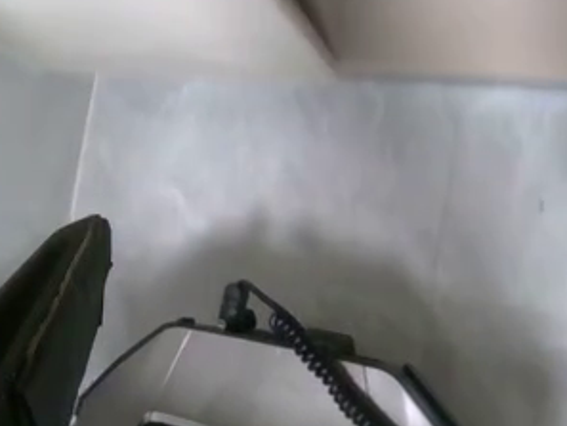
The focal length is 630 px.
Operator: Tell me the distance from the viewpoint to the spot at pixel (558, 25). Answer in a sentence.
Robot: Seen from the camera, the spot at pixel (558, 25) lies at a depth of 62.7 cm.
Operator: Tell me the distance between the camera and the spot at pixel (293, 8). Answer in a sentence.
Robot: The distance between the lens and the spot at pixel (293, 8) is 56.8 cm.
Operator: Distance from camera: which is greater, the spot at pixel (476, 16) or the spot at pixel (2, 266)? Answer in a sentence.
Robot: From the camera's viewpoint, the farther of the spot at pixel (476, 16) and the spot at pixel (2, 266) is the spot at pixel (2, 266).
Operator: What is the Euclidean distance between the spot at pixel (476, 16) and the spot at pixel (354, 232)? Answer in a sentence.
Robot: Measured point to point, the spot at pixel (476, 16) and the spot at pixel (354, 232) are 29.7 cm apart.
